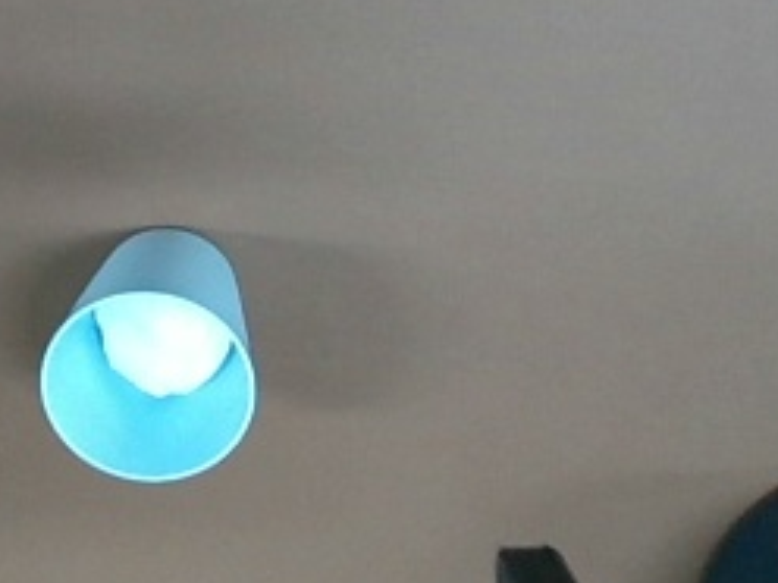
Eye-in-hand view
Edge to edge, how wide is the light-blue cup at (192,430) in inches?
3.2
